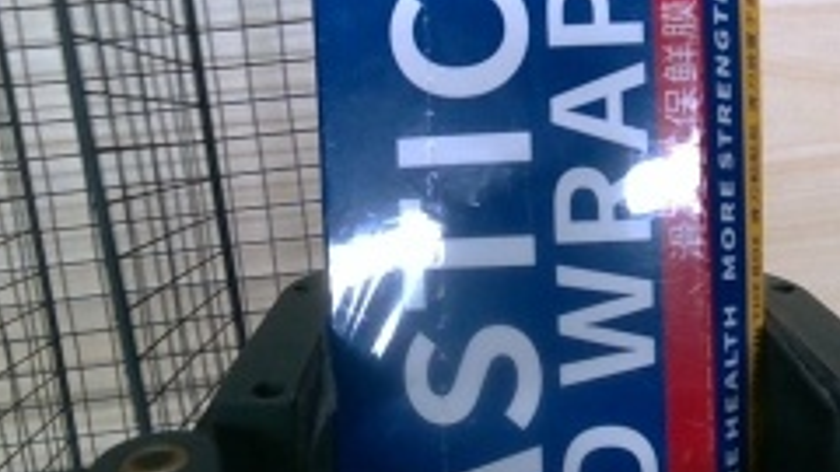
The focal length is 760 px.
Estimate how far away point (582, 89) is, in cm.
8.3
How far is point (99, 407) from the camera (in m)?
0.322
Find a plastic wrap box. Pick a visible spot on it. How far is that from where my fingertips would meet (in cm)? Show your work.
Where the fingertips would meet: at (530, 327), depth ≈ 11.4 cm
Plastic wrap box: at (547, 291), depth ≈ 8.4 cm
Ahead = object depth − fingertip depth = 8.4 − 11.4 = -3.0 cm
Right of the fingertips ≈ -0.1 cm
Down from the fingertips ≈ -0.6 cm
Total distance = √(ahead² + right² + down²) = √((-3.0)² + (-0.1)² + (-0.6)²) = 3.1 cm
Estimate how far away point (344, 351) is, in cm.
8.7
